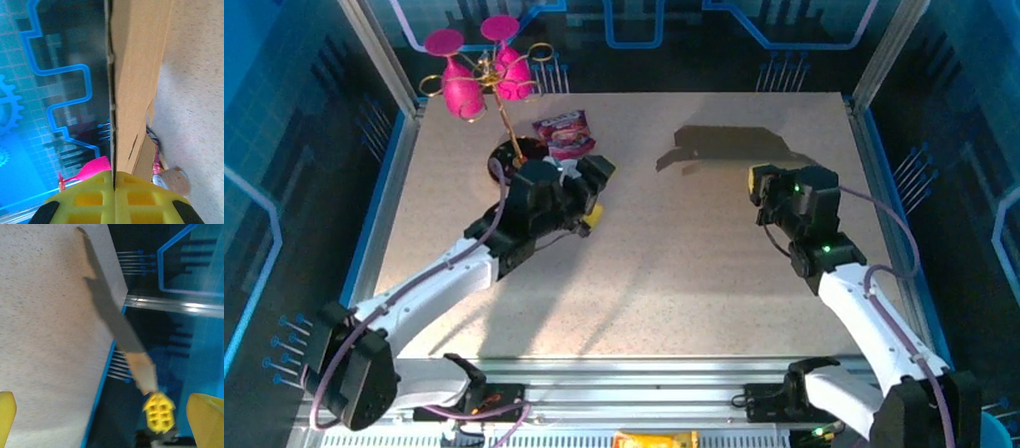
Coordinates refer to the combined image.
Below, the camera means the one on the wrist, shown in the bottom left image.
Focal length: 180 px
From where the picture was taken, pixel (x=38, y=386) is about thirty-seven centimetres away.
The estimated depth of pixel (x=180, y=262) from the camera is sixty-one centimetres.
Pixel (x=28, y=415) is at a depth of thirty-six centimetres.
The box at (x=142, y=369) lies at roughly twenty-six centimetres from the camera.
